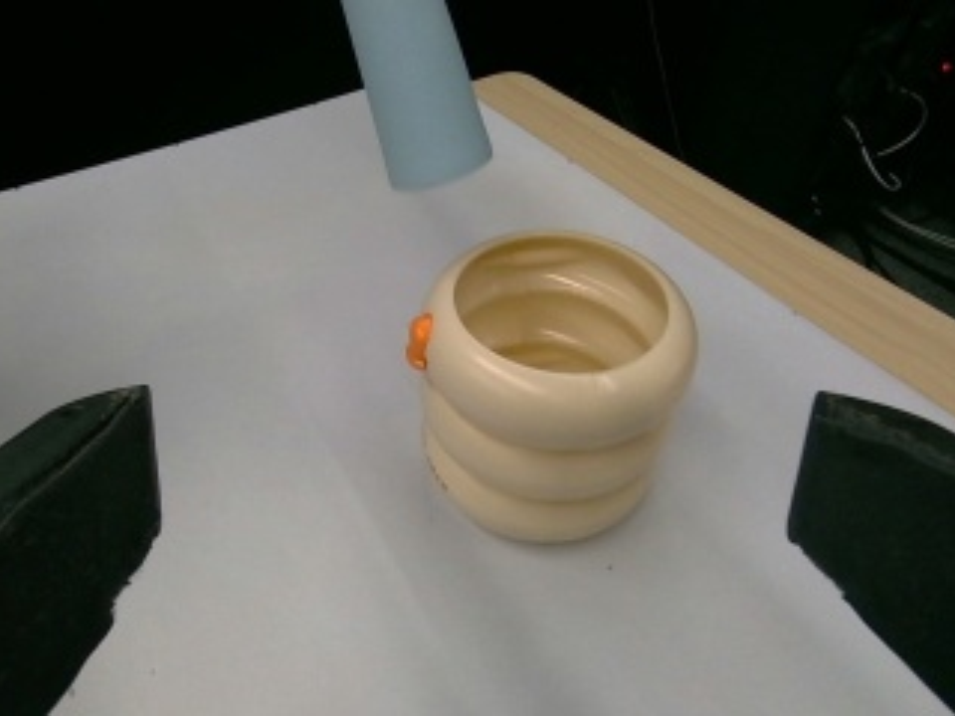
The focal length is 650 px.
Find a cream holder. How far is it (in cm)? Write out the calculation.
Location: (550, 350)
Opposite edges: (484, 524), (595, 238)
Size in pixels = sqrt((595 - 484)^2 + (524 - 238)^2) = 307 px
Real size ≈ 12.6 cm
Depth = focal length * real size / size in pixels = 650 * 12.6 / 307 = 26.7 cm
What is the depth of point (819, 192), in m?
1.388
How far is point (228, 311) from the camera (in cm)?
39.0
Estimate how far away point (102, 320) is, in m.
0.389
